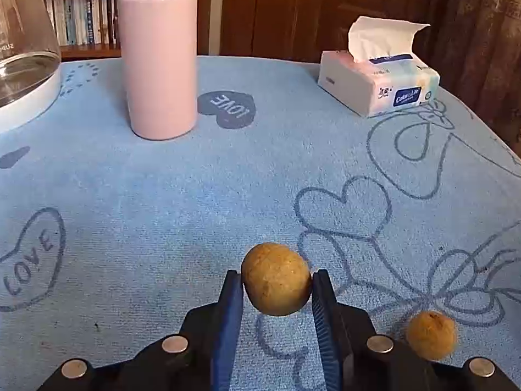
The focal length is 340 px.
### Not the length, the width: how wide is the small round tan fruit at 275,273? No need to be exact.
1 inch

